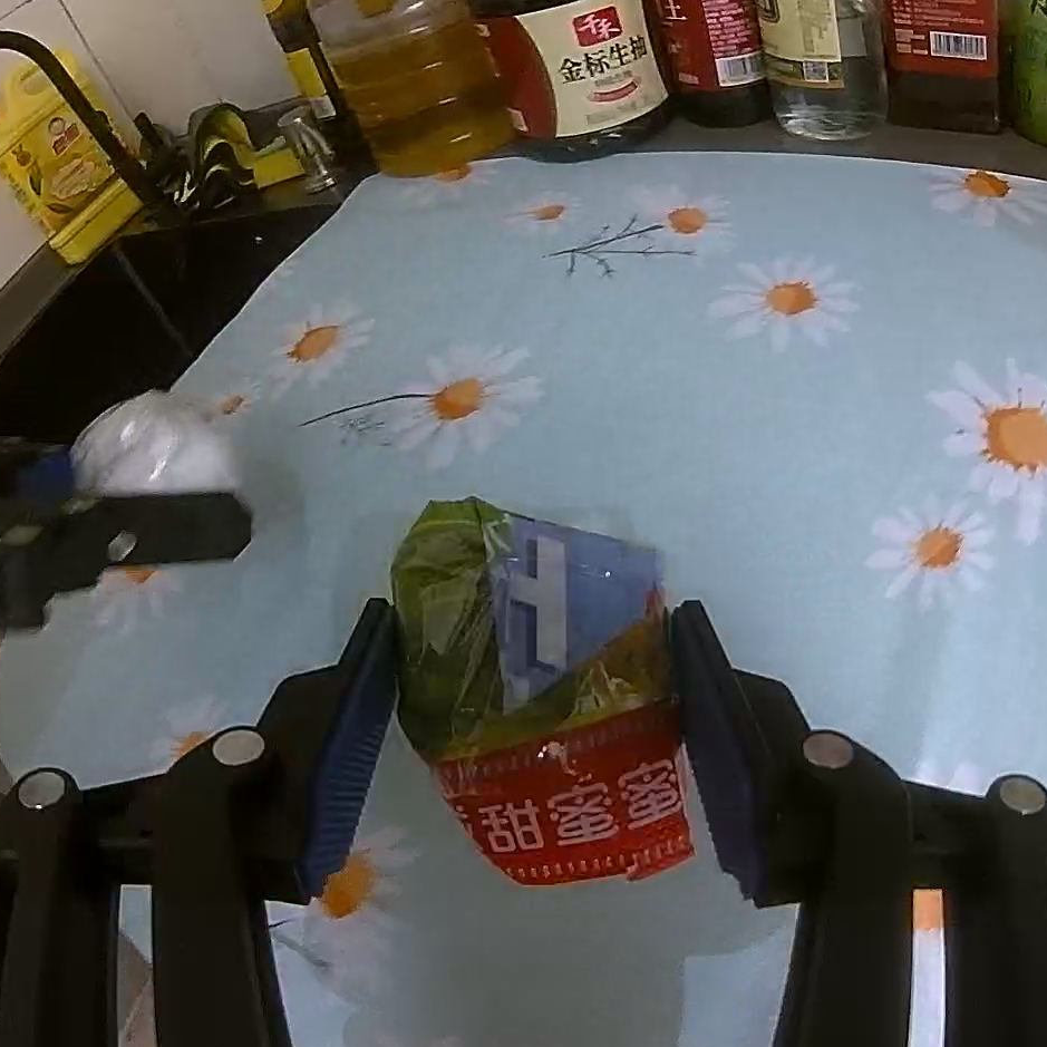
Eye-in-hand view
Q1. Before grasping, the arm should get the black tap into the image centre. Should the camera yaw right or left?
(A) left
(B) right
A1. A

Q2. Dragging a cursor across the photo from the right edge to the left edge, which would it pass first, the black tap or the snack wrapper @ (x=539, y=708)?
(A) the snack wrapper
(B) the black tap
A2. A

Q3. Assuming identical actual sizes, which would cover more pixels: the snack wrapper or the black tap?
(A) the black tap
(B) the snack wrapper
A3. B

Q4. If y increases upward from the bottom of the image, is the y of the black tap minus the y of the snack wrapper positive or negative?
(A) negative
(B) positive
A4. B

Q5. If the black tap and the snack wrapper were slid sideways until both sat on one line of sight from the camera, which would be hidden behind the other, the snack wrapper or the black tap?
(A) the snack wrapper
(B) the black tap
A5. B

